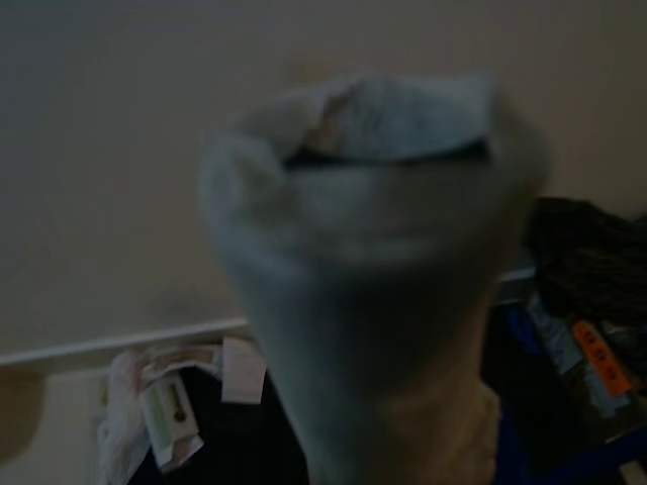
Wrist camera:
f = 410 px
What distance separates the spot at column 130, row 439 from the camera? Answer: 52.6 centimetres
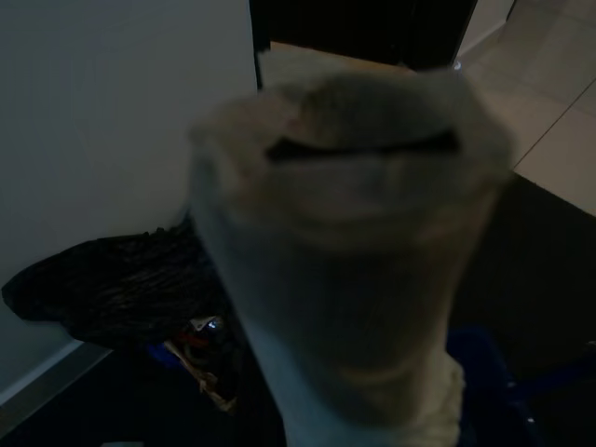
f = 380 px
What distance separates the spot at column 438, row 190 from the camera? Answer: 8.1 centimetres
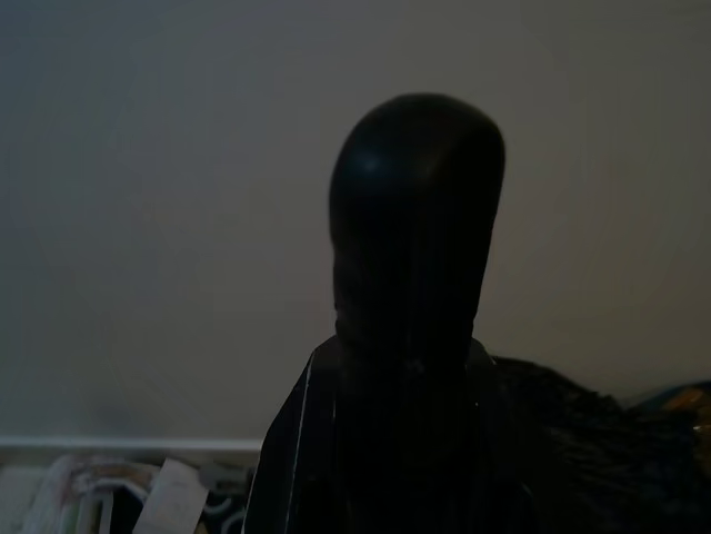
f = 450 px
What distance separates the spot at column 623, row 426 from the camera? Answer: 39.8 centimetres
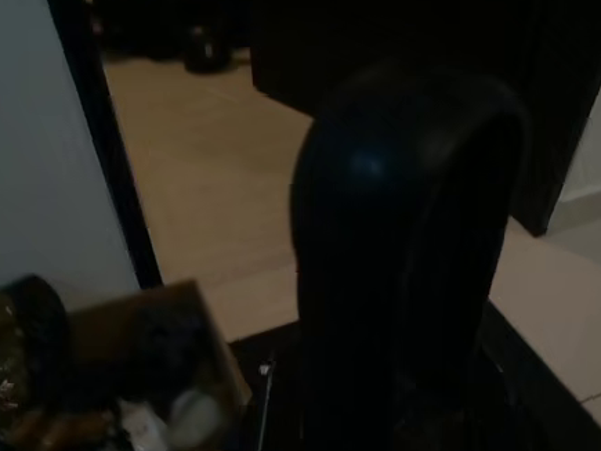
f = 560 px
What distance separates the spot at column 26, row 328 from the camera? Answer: 50.2 centimetres
